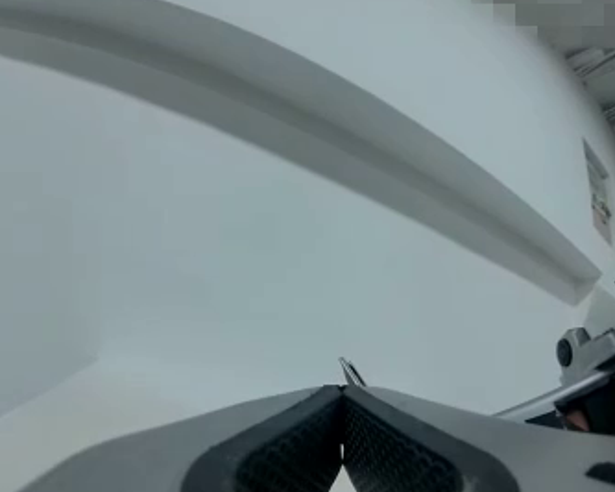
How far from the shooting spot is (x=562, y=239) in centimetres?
78.2

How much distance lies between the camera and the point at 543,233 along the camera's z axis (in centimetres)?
80.3

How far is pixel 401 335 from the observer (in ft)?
2.21

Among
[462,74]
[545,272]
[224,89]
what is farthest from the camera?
[545,272]

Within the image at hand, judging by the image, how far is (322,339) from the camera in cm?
61.1

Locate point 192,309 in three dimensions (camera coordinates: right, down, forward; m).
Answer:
(-0.233, 0.128, 0.544)

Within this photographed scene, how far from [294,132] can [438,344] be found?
69.4 centimetres

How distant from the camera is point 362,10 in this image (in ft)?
2.05

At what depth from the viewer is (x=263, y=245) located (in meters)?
0.61

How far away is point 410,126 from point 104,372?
2.810 ft

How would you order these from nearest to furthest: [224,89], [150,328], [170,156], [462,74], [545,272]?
[150,328] → [170,156] → [224,89] → [462,74] → [545,272]

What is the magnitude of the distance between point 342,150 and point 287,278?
0.36 meters

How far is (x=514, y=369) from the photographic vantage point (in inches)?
31.12

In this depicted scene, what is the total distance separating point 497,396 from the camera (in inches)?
29.49

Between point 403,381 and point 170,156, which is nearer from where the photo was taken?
point 170,156

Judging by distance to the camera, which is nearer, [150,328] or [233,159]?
[150,328]

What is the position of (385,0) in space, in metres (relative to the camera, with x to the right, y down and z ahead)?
(0.216, -0.752, 0.670)

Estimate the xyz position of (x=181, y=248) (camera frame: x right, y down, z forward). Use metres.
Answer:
(-0.258, 0.005, 0.556)

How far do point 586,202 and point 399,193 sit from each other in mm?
999

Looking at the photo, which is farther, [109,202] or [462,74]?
[462,74]

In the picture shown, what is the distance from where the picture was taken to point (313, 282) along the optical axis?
0.63 m

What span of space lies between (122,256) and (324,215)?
17.59 inches

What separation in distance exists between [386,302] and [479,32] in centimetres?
111.9
